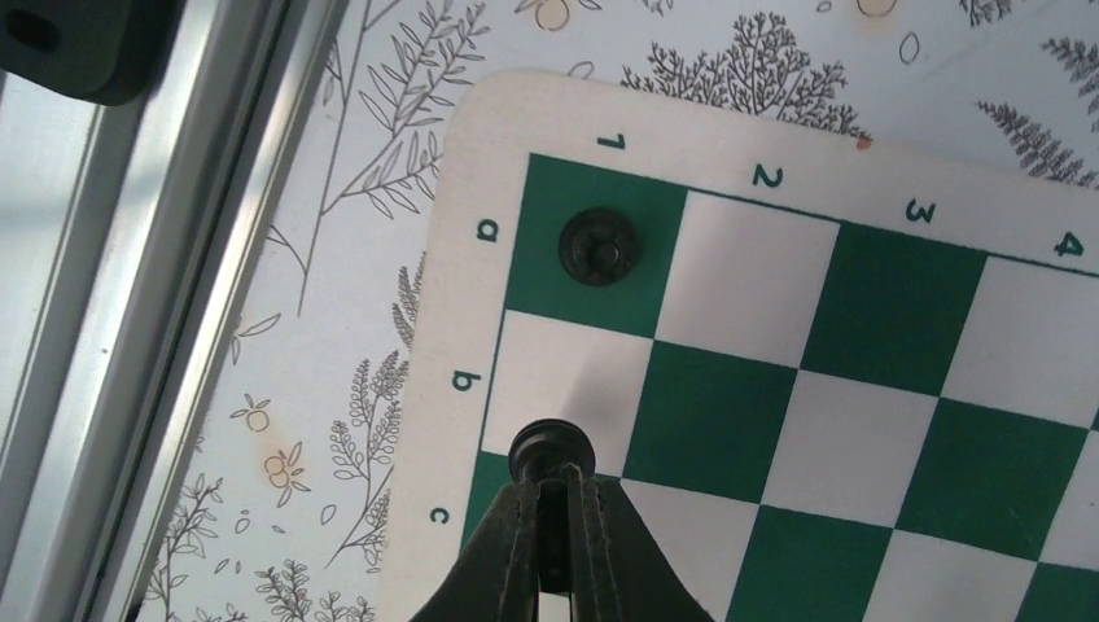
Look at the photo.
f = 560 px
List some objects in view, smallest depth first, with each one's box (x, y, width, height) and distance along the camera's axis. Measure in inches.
- black plastic part: [508, 419, 88, 64], 4.6 in
- black plastic part: [559, 209, 81, 77], 5.0 in
- green white chessboard: [380, 71, 719, 551], 5.4 in

